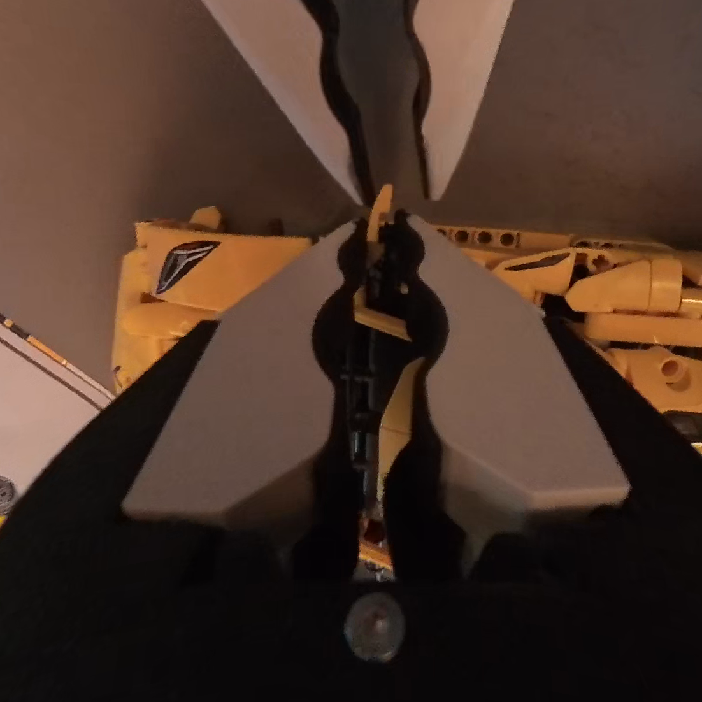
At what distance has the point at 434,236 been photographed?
117 mm

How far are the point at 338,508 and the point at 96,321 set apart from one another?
137 millimetres

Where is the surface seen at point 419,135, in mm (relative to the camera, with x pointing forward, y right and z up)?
(117, 17, 53)

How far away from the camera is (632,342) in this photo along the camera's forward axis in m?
0.14

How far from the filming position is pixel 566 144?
0.540 feet

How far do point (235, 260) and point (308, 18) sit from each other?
75mm

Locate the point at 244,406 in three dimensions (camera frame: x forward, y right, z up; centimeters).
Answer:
(8.2, -1.6, -0.7)

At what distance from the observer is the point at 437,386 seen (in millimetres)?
82

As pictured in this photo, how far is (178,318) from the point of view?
17.5 cm

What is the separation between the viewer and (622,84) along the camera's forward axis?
0.504 feet

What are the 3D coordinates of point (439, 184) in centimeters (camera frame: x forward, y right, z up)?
(13.3, 2.4, 4.6)

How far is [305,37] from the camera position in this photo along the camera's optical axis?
0.334ft

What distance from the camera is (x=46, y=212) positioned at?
0.712 ft

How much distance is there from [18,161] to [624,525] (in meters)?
0.25

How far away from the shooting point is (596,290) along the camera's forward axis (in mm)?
137
